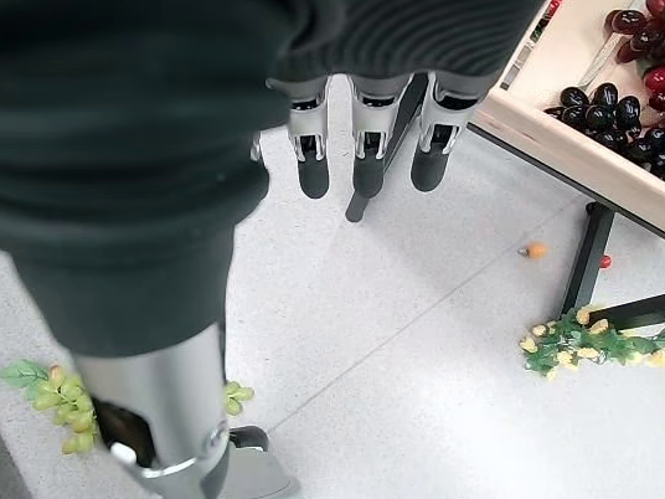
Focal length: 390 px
### I need to know which of the point at x=398, y=413 and the point at x=396, y=273 is farther from the camera.
I'd go with the point at x=396, y=273.

### What is the distance between the camera and the point at x=503, y=435?
Looks like 64.2 centimetres.

### Am I right that the point at x=26, y=339 is closer to the camera than the point at x=393, y=260, or not?
Yep.

### If I'm looking through this camera, how far away is the point at x=341, y=276?
Around 70.6 centimetres.

### From the point at x=398, y=413, how far is the point at x=396, y=273?
Best guess: 24.7 centimetres.

### Range to the point at x=615, y=451?
It's about 66.4 centimetres away.

### Kindly provide the distance between the point at x=503, y=435 and the point at x=615, y=451.
Around 20.6 centimetres, point to point.

